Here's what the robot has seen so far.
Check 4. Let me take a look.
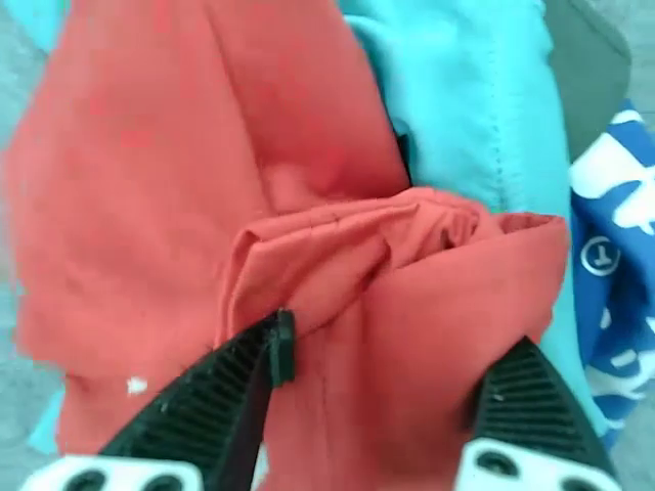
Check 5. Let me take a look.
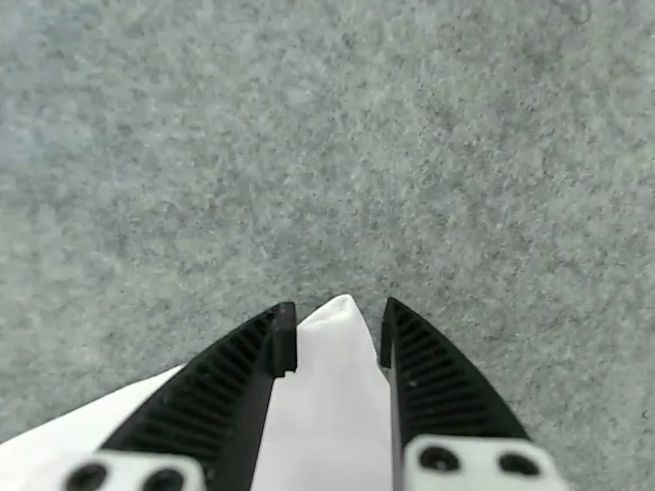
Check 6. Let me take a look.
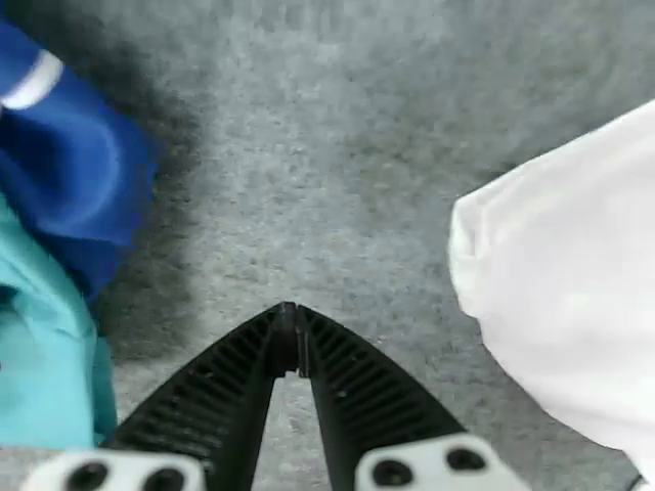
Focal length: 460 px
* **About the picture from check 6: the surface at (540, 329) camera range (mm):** 164
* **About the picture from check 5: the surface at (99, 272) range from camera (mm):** 125
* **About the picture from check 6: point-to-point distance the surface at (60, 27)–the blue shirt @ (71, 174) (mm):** 43
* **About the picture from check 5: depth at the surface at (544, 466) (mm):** 73
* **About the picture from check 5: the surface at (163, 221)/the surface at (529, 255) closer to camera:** surface at (163, 221)
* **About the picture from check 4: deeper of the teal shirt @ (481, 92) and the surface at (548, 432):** teal shirt @ (481, 92)
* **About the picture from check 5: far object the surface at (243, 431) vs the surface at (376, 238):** surface at (376, 238)
